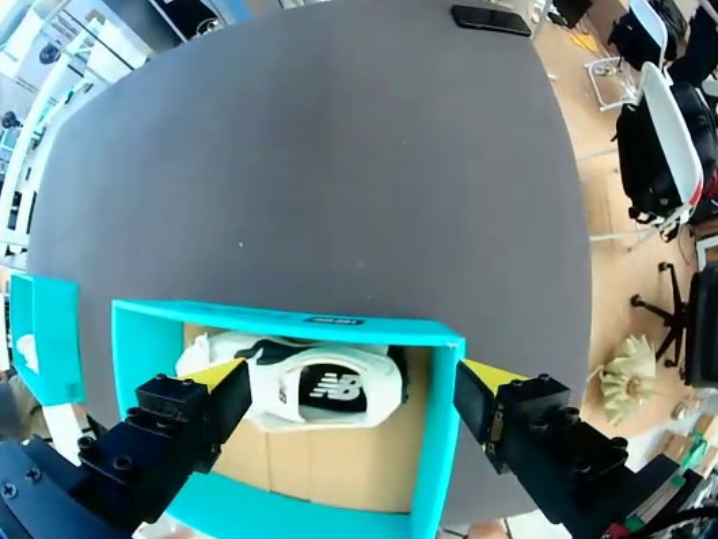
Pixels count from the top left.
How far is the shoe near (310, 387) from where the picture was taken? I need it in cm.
29.6 cm

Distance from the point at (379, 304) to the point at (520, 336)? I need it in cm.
18.7 cm

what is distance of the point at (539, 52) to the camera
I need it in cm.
109.0 cm

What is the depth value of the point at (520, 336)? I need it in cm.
31.6 cm

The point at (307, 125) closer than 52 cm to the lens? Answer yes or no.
Yes

